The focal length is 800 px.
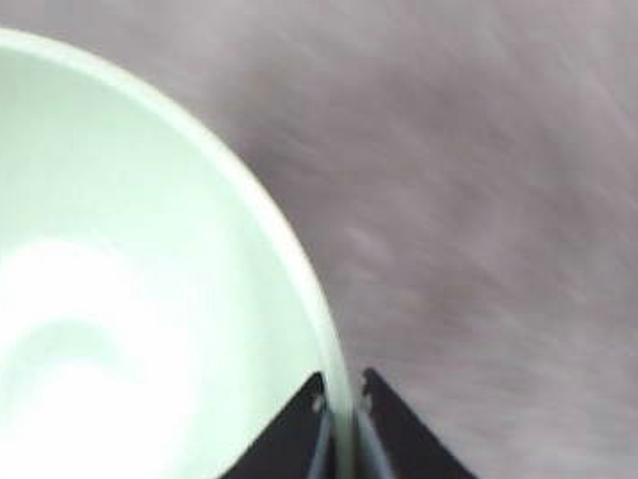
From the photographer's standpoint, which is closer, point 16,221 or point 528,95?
point 16,221

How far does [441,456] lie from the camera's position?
10.1cm

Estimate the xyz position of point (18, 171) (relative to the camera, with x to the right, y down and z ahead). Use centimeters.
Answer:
(-6.0, -1.3, 16.2)

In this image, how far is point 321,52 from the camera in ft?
0.870

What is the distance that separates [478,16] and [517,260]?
7.9 cm

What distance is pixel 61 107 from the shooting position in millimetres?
151

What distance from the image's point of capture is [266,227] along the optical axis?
0.428 feet

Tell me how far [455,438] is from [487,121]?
0.095 metres

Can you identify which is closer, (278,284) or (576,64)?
(278,284)

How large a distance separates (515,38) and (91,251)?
14.7 cm

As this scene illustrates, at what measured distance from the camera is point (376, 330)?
239mm

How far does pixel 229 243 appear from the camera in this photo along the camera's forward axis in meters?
0.155

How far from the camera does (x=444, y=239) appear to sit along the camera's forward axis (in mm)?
239

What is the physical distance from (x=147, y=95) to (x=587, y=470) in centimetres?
15.3

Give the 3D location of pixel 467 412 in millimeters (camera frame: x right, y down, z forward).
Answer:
(42, 49, 226)

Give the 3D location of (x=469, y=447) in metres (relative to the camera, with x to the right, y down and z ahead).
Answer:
(0.042, 0.059, 0.224)

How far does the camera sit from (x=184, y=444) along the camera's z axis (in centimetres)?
16.9

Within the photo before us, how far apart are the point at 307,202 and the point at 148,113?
0.114 meters

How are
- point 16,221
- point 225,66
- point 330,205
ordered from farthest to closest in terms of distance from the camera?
point 225,66
point 330,205
point 16,221

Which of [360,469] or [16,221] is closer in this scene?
[360,469]

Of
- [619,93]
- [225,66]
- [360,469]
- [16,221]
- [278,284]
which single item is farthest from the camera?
[225,66]

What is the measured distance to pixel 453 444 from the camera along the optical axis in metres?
0.226
